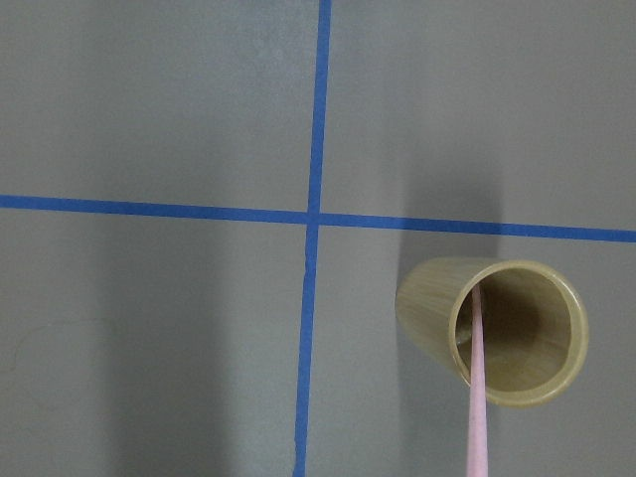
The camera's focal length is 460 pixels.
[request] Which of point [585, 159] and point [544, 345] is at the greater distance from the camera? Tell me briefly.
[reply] Point [585, 159].
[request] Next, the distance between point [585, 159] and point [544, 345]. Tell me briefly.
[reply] About 0.191 metres.
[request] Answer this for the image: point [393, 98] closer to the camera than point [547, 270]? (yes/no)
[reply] No.
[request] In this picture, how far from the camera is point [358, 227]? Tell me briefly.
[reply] Approximately 0.379 metres.
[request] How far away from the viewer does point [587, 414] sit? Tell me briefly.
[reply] Roughly 0.393 metres from the viewpoint.
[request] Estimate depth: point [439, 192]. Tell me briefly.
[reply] Somewhere near 0.384 metres.
